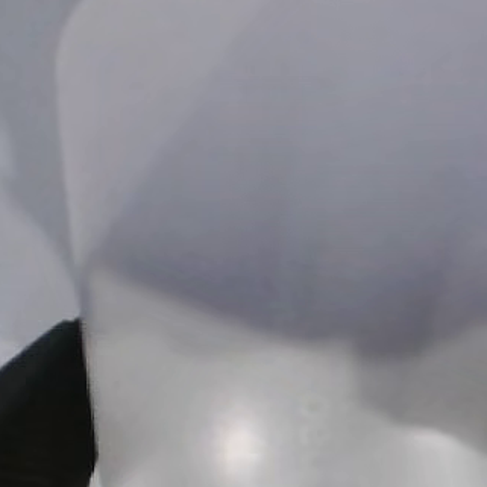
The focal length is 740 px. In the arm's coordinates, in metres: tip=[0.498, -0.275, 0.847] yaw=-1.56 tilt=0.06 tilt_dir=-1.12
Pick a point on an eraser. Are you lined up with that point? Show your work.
Eraser: at (305, 207)
Spot straight below the gripper: (313, 364)
Offset right in the picture ≈ -0.002 m
Offset up in the picture ≈ 0.031 m
Picture right, in the arm's axes = (cos(yaw), sin(yaw)) = (cos(-1.56), sin(-1.56)) = (0.011, -1.000)
Picture up, in the arm's axes = (-sin(yaw), cos(yaw)) = (1.000, 0.011)
Move = offset right × picture right + offset up × picture up = -0.002 × (0.011, -1.000) + 0.031 × (1.000, 0.011) = (0.031, 0.002) m
Goal = tip + move = (0.498, -0.275) + (0.031, 0.002) = (0.529, -0.273) m
Distance to move = √(0.031² + 0.002²) = 0.031 m
Lined up (within 0.02 m)? 0.031 ≥ 0.02, so no
